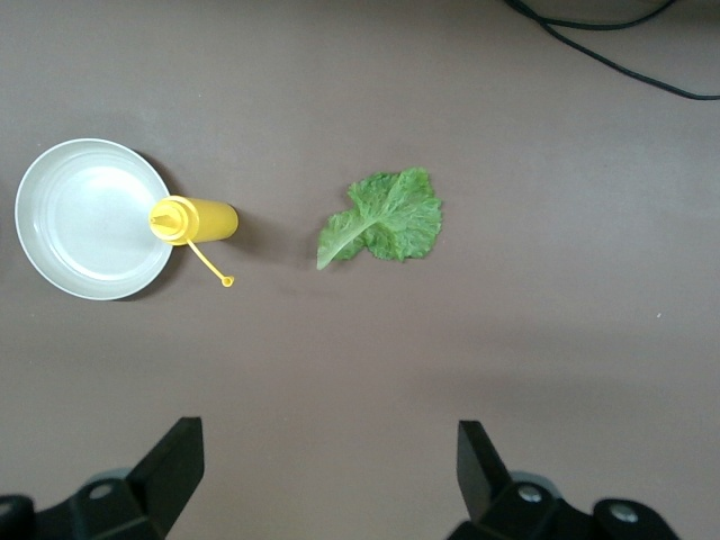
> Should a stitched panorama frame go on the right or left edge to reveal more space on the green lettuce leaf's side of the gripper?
right
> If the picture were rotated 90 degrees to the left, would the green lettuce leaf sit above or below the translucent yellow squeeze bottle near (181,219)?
above
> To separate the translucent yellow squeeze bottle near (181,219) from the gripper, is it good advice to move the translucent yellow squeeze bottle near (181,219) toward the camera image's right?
no
